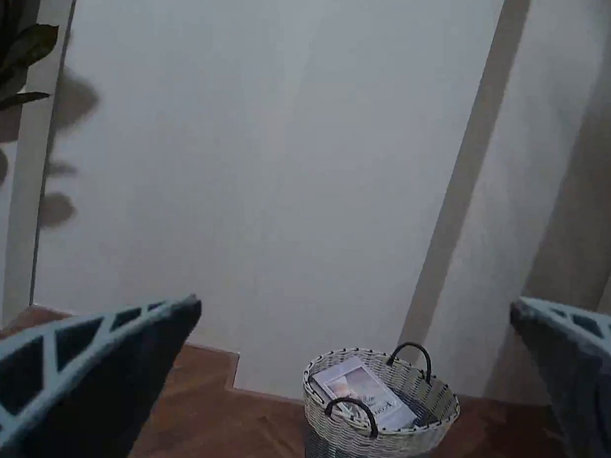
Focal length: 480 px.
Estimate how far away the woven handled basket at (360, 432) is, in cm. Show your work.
Physical span ≈ 35.8 cm
Edge pixels: (303, 435), (448, 428)
Span in the image = √((448 - 303)² + (435 - 428)²) = 145 px
Depth = focal length × physical span / span in the image = 480 × 35.8 / 145 = 118.5 cm
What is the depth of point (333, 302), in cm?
150.9
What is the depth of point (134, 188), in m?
1.579
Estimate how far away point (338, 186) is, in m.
1.439
